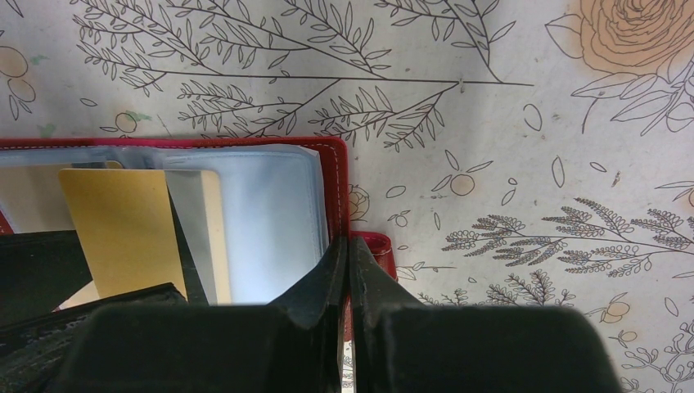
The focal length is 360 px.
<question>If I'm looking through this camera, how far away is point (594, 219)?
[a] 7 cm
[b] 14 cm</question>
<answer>[b] 14 cm</answer>
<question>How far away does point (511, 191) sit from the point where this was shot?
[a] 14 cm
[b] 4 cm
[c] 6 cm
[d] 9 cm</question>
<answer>[a] 14 cm</answer>
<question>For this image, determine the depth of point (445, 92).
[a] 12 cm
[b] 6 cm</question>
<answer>[a] 12 cm</answer>
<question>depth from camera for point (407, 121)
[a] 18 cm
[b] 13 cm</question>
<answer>[b] 13 cm</answer>
